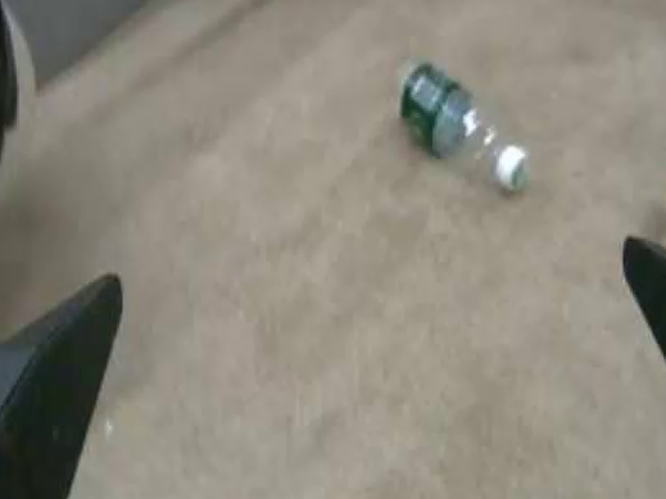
* **the spot at pixel (354, 486) distance from viewpoint:** 467 mm
* **the spot at pixel (179, 27) distance from viewpoint:** 996 mm
* **the spot at pixel (436, 137) distance from viewpoint:** 683 mm
* **the spot at pixel (229, 395) distance from viewpoint:** 528 mm
* **the spot at pixel (474, 465) distance from viewpoint:** 468 mm
* **the spot at pixel (297, 68) distance from viewpoint:** 872 mm
* **spatial distance the spot at pixel (99, 463) to the spot at pixel (354, 486):** 200 mm
* **real distance the spot at pixel (297, 68) to the spot at pixel (474, 465):** 529 mm
